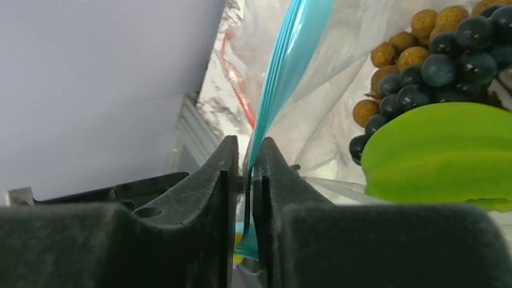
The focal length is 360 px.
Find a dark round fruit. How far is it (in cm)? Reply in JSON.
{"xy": [474, 34], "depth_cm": 22.0}
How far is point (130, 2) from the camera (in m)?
0.534
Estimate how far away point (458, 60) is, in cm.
22.7
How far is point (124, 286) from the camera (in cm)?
4.0
